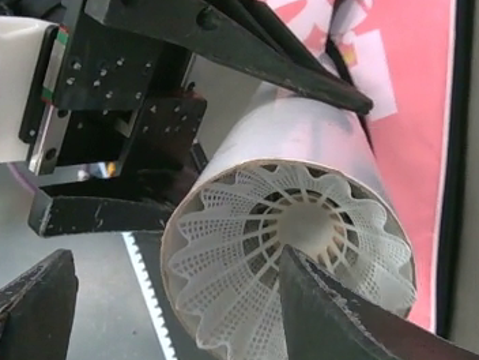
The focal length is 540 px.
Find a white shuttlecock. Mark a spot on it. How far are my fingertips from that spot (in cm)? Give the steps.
Where the fingertips would meet: at (178, 258), depth ≈ 14.9 cm
White shuttlecock: at (221, 269), depth ≈ 16.3 cm
Forward = object depth − fingertip depth = 16.3 − 14.9 = 1.4 cm
Right of the fingertips ≈ 1.3 cm
Down from the fingertips ≈ 0.5 cm
Distance = √(forward² + right² + down²) = √(1.4² + 1.3² + 0.5²) = 2.0 cm
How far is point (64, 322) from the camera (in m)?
0.132
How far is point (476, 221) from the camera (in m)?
0.424
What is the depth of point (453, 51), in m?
0.448
